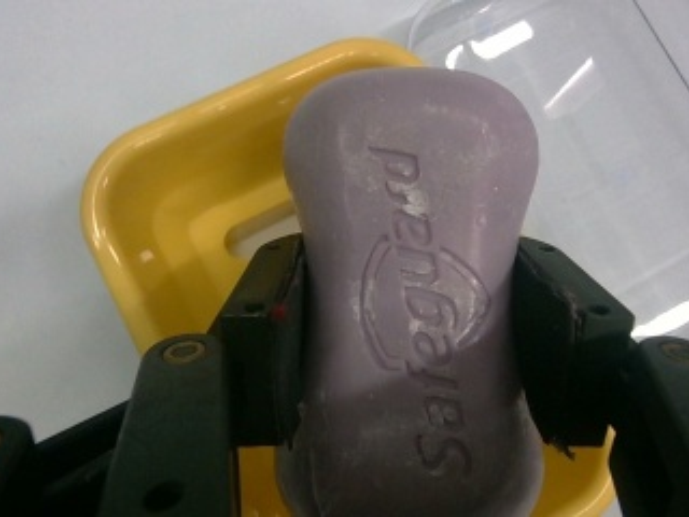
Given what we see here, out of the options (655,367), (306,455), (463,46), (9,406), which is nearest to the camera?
(655,367)

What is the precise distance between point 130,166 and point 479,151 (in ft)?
0.264

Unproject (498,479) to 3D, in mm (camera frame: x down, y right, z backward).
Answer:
(38, 27, -79)

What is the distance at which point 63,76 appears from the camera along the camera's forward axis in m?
0.151

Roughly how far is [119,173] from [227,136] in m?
0.028

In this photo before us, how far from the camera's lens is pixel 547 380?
0.077 meters

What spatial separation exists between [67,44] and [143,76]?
0.027m

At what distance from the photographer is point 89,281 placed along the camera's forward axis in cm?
14.2

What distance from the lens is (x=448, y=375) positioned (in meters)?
0.080

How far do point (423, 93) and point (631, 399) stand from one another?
0.063m

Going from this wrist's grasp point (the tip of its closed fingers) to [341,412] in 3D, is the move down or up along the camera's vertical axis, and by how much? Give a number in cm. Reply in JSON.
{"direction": "down", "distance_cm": 1.9}

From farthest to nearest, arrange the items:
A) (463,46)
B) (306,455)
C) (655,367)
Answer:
(463,46), (306,455), (655,367)

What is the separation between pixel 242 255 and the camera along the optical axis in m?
0.143

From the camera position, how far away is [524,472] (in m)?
0.083

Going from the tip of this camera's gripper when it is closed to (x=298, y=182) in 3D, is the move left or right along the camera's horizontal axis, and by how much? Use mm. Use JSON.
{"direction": "left", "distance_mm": 23}

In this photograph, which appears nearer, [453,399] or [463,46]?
[453,399]

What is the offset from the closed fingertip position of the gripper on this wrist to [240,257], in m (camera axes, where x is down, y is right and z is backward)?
(-0.008, -0.045, -0.030)

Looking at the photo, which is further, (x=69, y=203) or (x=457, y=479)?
(x=69, y=203)

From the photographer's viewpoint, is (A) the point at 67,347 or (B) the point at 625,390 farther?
(A) the point at 67,347

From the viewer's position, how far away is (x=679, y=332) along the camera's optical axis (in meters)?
0.146

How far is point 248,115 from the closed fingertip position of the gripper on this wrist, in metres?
0.058

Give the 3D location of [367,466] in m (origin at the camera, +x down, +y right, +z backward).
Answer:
(0.035, 0.004, -0.079)

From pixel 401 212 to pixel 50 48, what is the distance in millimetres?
138

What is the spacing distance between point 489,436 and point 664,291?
10.6cm

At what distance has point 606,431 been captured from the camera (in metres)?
0.073

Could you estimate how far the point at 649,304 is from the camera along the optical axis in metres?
0.146

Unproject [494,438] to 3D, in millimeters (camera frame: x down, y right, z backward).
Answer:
(31, 26, -80)
